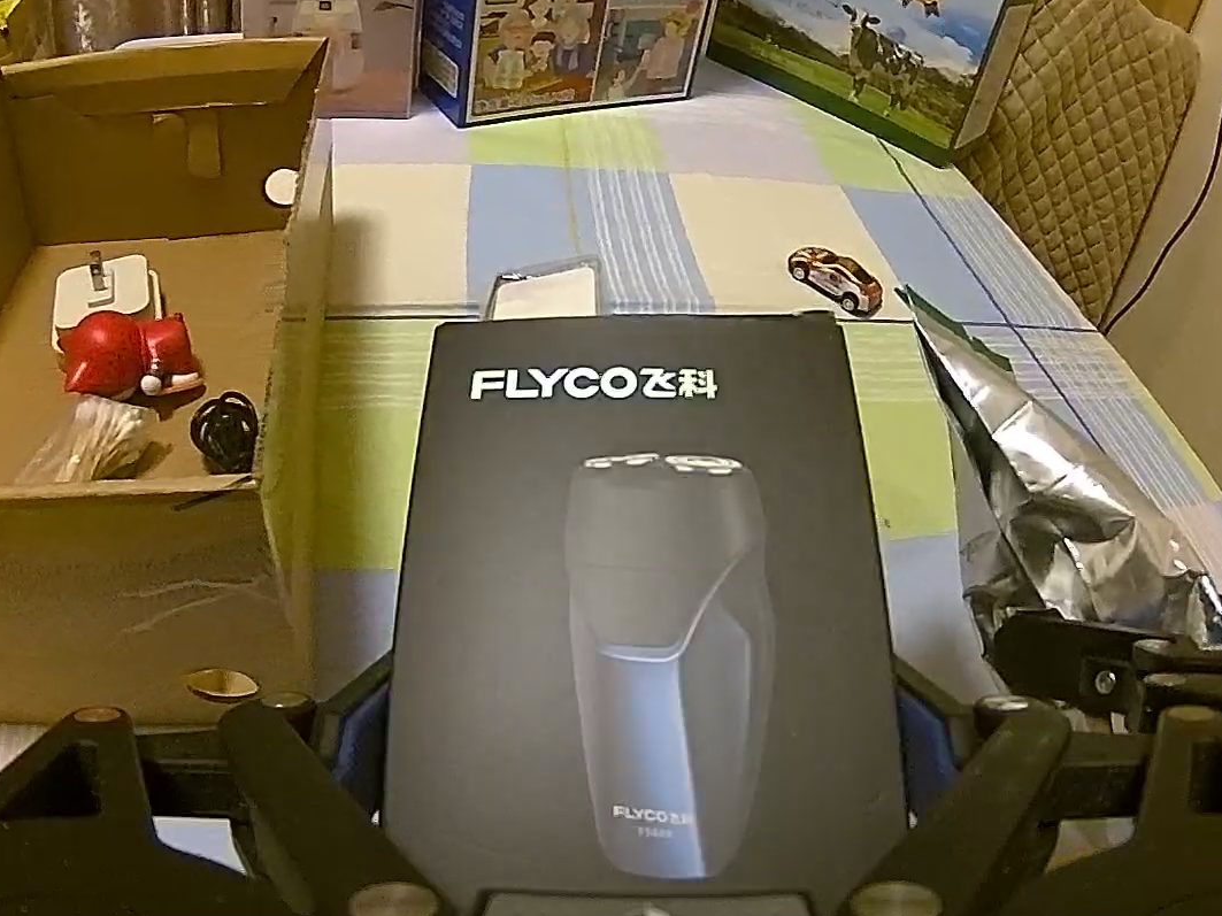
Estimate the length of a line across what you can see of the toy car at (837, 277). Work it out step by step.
True span: about 6.6 cm
Endpoints: (795, 251), (881, 304)
Span in pixels = sqrt((881 - 795)^2 + (304 - 251)^2) = 101 px
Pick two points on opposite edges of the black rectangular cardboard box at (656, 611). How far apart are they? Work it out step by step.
True span: about 7.2 cm
Endpoints: (399, 604), (886, 619)
Span in pixels = sqrt((886 - 399)^2 + (619 - 604)^2) = 487 px
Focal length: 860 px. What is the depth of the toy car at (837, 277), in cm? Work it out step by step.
Depth = focal length * true span / span in pixels = 860 * 6.6 / 101 = 56.2 cm
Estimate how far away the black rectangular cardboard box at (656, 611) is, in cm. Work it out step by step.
Depth = focal length * true span / span in pixels = 860 * 7.2 / 487 = 12.7 cm
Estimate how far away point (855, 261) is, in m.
0.584
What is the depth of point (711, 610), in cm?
12.3
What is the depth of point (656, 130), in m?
0.673
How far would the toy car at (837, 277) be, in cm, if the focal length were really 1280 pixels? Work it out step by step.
Depth = focal length * true span / span in pixels = 1280 * 6.6 / 101 = 83.6 cm
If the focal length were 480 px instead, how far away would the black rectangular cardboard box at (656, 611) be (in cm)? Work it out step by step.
Depth = focal length * true span / span in pixels = 480 * 7.2 / 487 = 7.1 cm
